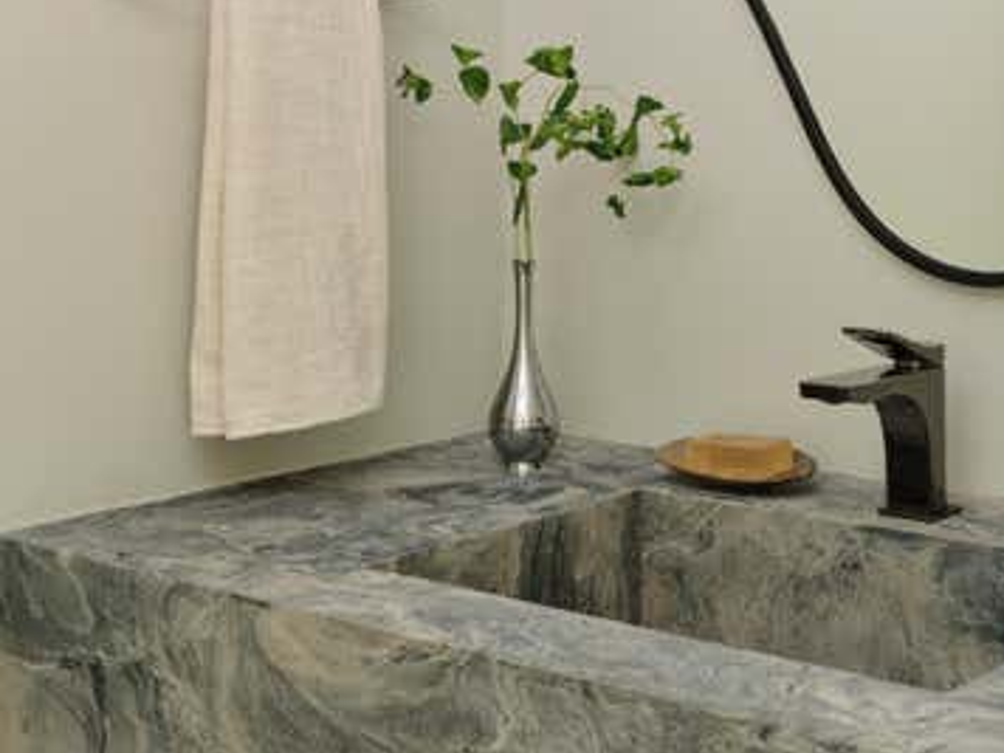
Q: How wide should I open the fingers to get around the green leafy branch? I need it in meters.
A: I'd say 0.26 meters.
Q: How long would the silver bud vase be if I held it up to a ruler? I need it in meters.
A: That's around 0.18 meters.
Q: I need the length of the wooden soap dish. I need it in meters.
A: My estimate is 0.13 meters.
